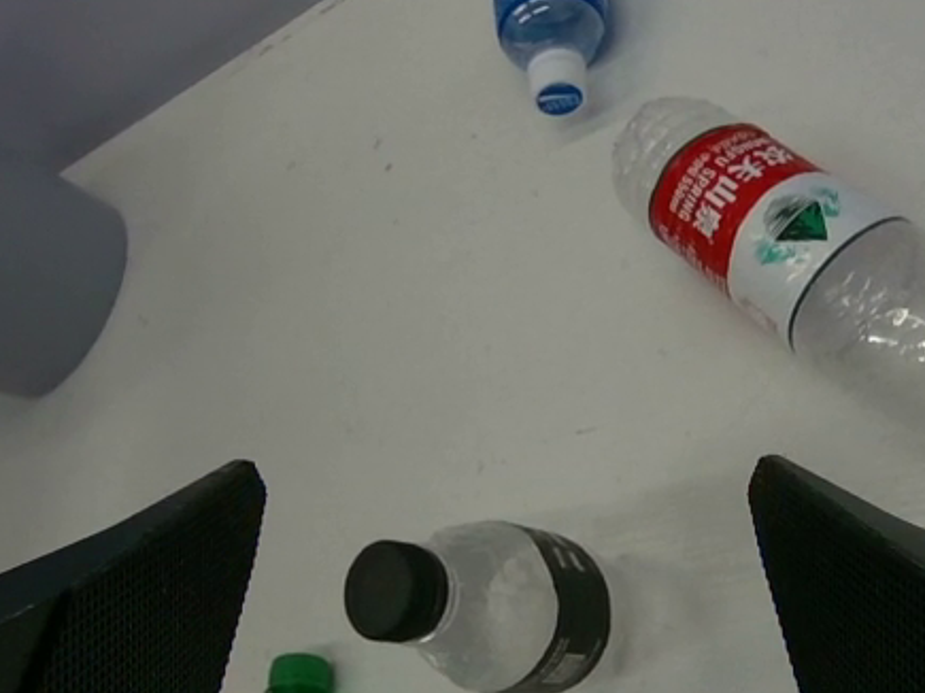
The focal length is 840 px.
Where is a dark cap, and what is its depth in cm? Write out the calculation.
Pixel: (396, 581)
Edges: (345, 590), (447, 590)
Apparent size = 447 - 345 = 102 px
Physical size ≈ 3.4 cm
Distance from the camera = focal length * physical size / apparent size = 840 * 3.4 / 102 = 28.0 cm
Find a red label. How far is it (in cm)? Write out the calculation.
Pixel: (721, 173)
Edges: (679, 252), (764, 133)
Apparent size = sqrt((764 - 679)^2 + (252 - 133)^2) = 146 px
Physical size ≈ 5.9 cm
Distance from the camera = focal length * physical size / apparent size = 840 * 5.9 / 146 = 33.9 cm
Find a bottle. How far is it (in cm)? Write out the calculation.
Pixel: (860, 290)
Edges: (822, 367), (918, 229)
Apparent size = sqrt((918 - 822)^2 + (367 - 229)^2) = 168 px
Physical size ≈ 5.9 cm
Distance from the camera = focal length * physical size / apparent size = 840 * 5.9 / 168 = 29.5 cm
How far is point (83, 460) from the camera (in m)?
0.657
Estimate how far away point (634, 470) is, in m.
0.381
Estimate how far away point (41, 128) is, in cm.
86.8
